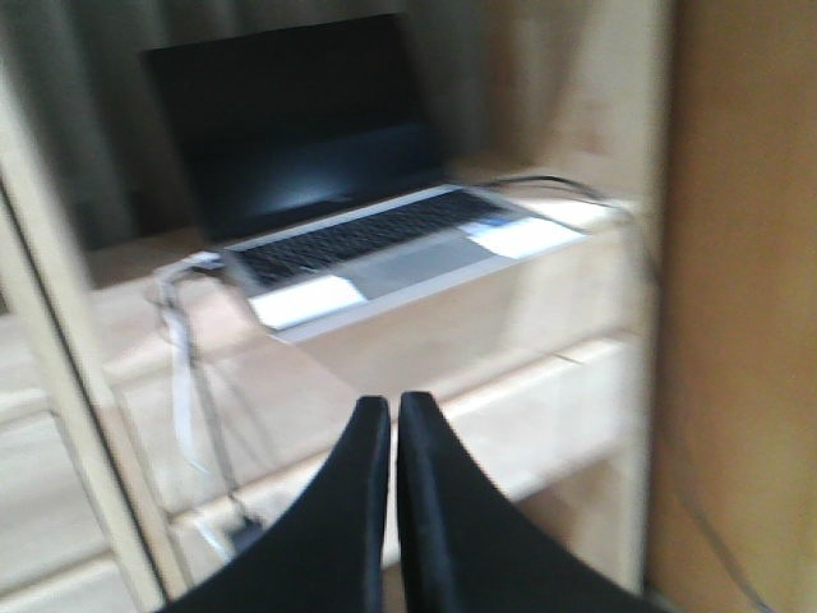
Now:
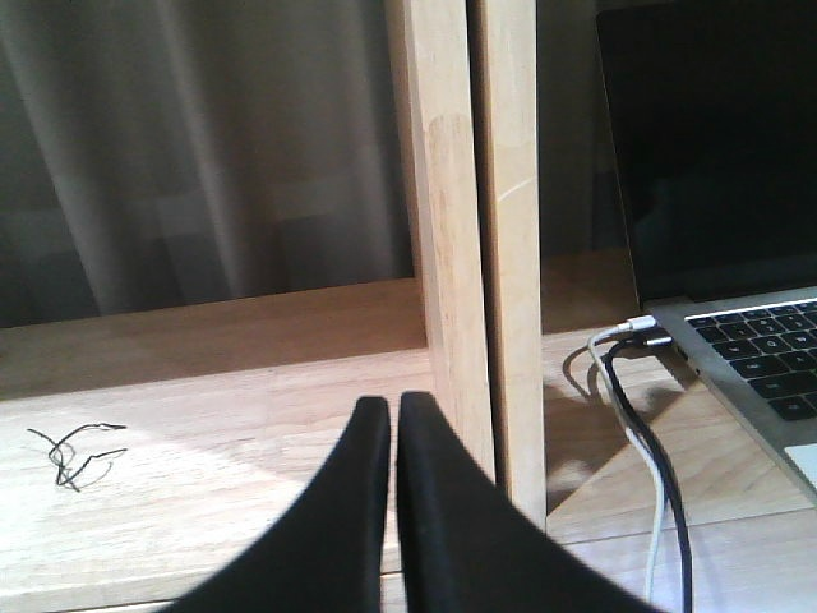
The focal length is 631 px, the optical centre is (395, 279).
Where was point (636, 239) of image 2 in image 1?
[203, 204]
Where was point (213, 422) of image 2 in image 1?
out of view
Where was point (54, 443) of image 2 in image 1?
out of view
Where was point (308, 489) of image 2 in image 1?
on the gripper
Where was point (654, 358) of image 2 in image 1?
[213, 277]
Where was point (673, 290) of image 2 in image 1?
[234, 235]
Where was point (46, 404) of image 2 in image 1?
out of view
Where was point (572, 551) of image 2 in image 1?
[120, 382]
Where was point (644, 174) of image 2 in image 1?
[202, 159]
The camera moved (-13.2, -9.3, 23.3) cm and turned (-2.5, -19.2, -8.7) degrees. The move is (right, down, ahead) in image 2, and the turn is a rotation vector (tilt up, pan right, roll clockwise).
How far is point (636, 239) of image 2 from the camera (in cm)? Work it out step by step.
Match in image 1: (203, 204)
Lens distortion: small
With the camera's turn undone = (203, 204) rotated by (2.5, 19.2, 8.7) degrees = (434, 168)
Shift in x = 434 - 636 = -202 px
Pixels from centre = 434 - 395 = 39 px
Depth = (focal length * move right - pixels from centre * move ahead) / shift = (631 * (-13.2) - 39 * 23.3) / (-202) = (-8329.2 - 908.7) / (-202) = -9237.9 / (-202) = 45.7 cm
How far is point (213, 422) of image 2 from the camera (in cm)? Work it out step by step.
Match in image 1: out of view, so can't triangulate
Depth ~ 41.0 cm
